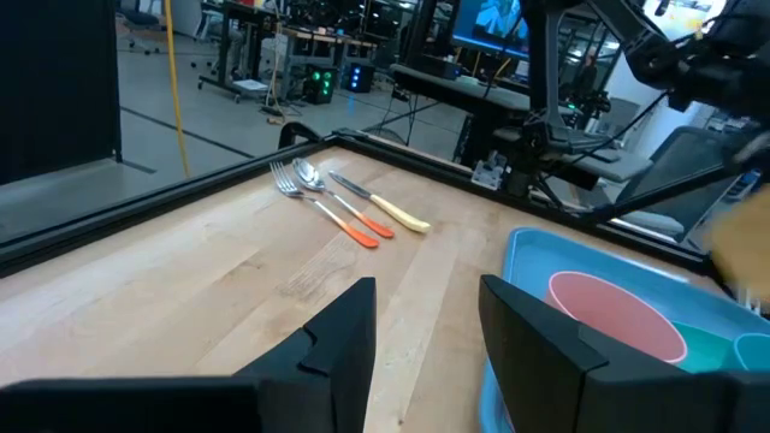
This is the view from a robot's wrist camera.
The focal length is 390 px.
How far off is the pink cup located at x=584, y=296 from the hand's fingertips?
21.8cm

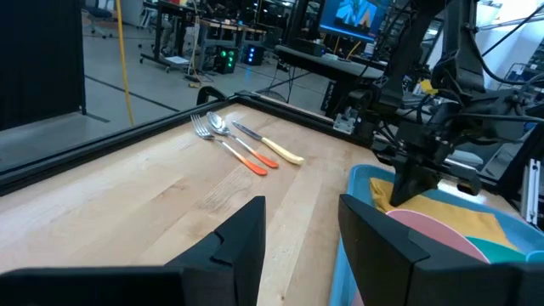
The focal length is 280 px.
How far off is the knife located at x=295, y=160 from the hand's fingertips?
42.3cm

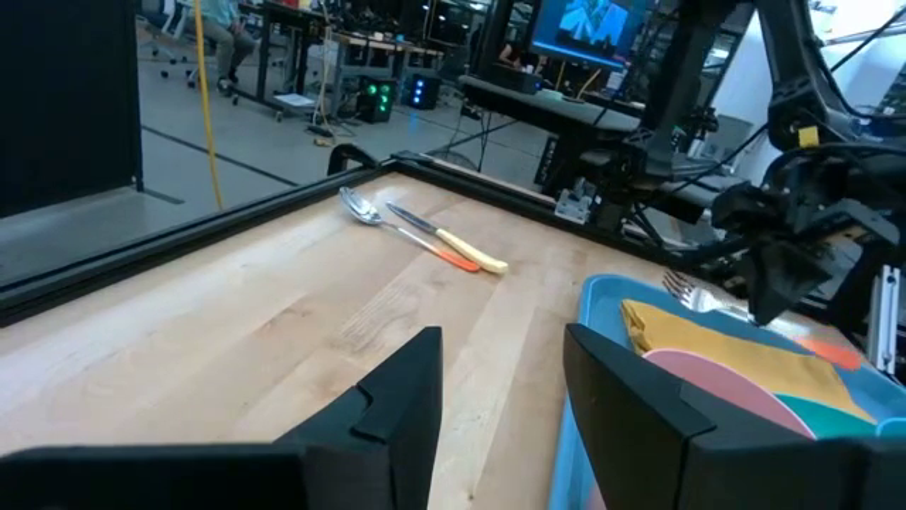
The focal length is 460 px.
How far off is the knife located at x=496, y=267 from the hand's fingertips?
42.4cm

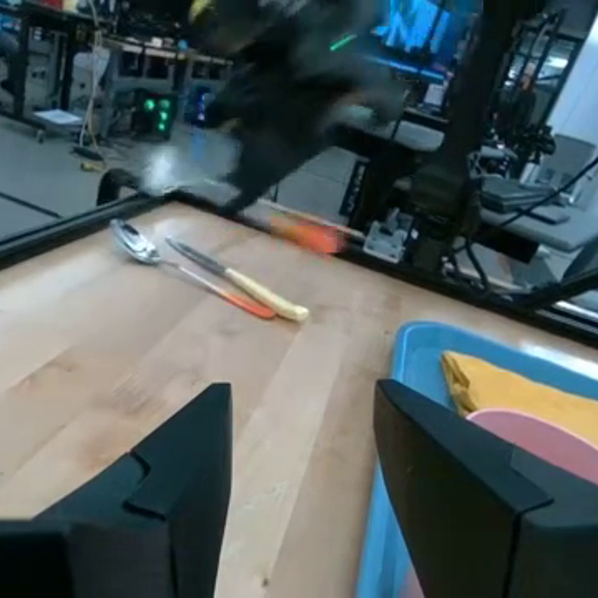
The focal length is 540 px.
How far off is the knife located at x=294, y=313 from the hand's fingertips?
42.5cm

